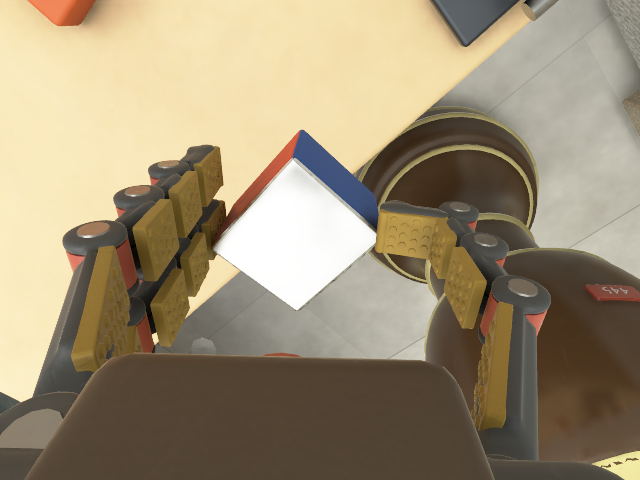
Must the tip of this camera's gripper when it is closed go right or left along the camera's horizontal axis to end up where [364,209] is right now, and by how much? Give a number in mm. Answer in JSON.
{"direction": "right", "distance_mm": 23}

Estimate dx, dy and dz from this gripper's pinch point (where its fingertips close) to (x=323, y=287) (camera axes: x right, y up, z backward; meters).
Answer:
(0.006, -0.034, -0.002)

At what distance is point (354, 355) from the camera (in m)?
1.652

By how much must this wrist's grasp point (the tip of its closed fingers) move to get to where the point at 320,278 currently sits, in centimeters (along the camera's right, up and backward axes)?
(0.4, -3.0, 0.1)

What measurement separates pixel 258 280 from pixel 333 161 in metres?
0.064

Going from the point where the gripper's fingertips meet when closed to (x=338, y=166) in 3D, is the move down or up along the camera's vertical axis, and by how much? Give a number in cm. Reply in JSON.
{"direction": "up", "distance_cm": 2.1}

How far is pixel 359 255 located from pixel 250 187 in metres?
0.064

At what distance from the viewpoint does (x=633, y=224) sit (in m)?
1.320

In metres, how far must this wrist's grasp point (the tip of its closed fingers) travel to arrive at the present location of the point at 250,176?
0.259

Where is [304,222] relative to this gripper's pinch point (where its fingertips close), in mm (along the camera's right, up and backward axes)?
(-2, -6, 14)

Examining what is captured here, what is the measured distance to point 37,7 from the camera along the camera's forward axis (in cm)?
30.8

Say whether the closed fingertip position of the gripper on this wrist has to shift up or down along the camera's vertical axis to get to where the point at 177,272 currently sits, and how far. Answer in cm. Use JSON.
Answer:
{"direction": "down", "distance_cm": 2.4}

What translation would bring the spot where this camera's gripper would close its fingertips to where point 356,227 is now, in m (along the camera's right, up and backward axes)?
(0.019, -0.008, 0.013)

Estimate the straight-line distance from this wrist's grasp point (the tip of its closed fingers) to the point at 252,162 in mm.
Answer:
254

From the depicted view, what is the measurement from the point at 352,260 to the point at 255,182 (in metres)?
0.060

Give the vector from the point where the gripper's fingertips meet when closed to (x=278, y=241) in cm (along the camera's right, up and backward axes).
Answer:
(-1.3, -1.4, 0.9)

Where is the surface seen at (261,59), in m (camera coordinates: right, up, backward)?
(-0.053, 0.165, -0.355)

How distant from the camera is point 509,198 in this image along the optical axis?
38.36 inches

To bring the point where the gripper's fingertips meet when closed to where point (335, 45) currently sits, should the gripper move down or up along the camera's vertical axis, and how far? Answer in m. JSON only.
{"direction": "up", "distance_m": 0.161}

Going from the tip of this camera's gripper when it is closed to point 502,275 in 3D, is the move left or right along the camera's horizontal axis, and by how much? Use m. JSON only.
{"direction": "right", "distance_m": 0.058}
